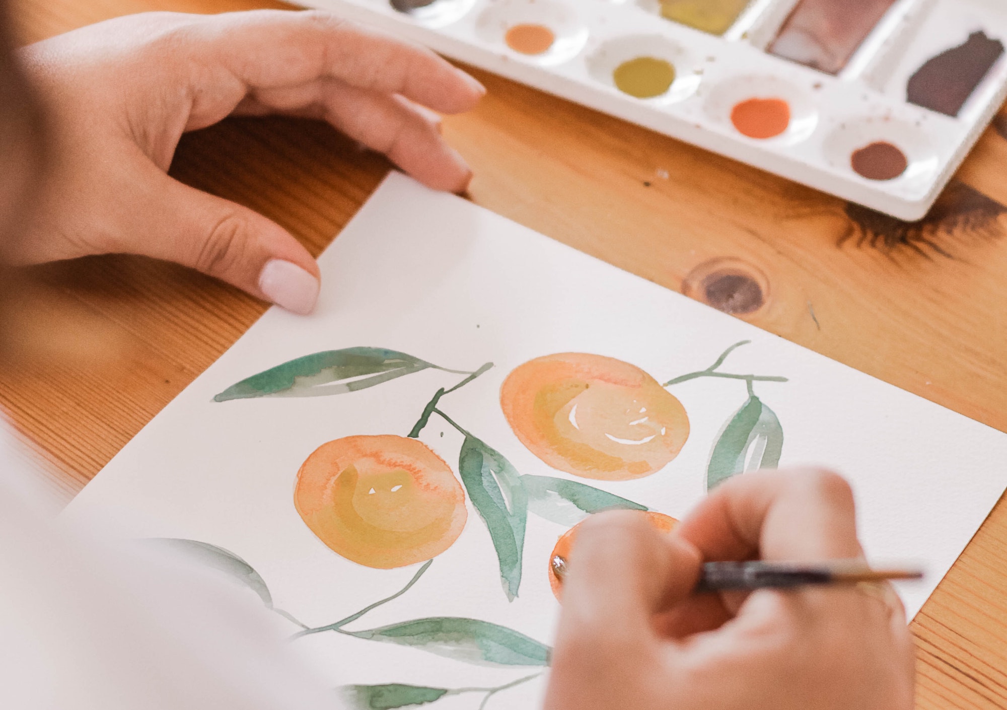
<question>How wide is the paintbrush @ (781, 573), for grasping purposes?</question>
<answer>Around 0.3 inches, I'd say.</answer>
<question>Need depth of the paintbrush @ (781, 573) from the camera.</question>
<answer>Around 16.9 inches.</answer>
